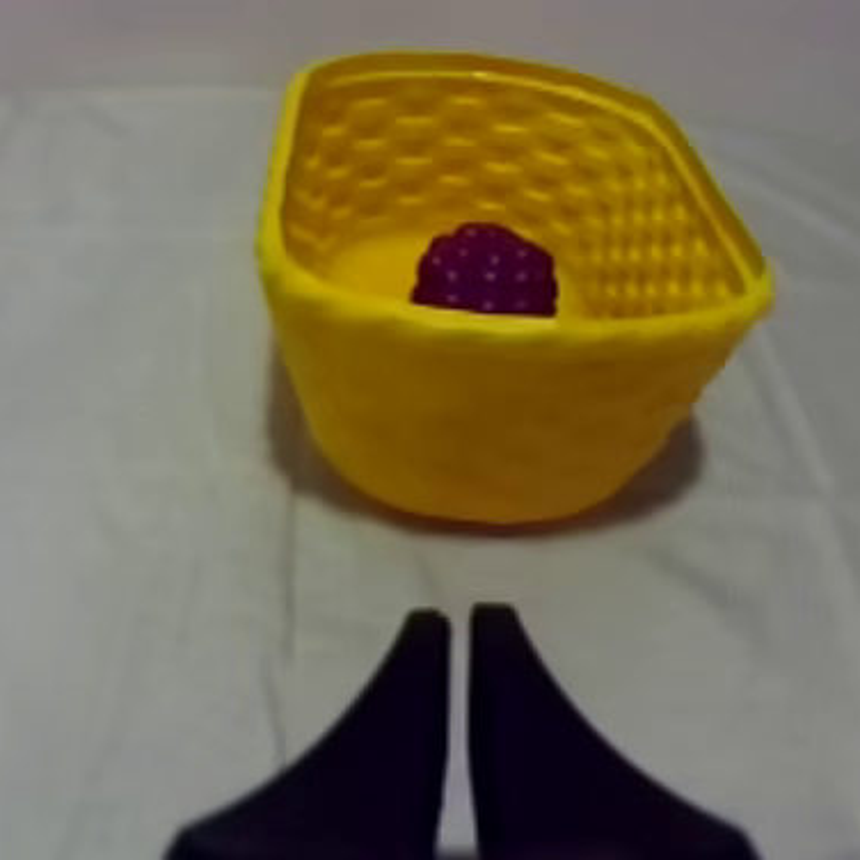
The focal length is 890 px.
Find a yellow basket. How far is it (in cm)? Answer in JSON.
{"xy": [488, 417], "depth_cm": 28.5}
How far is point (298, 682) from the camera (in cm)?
28.3
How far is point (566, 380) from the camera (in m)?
0.27
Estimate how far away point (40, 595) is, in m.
0.29
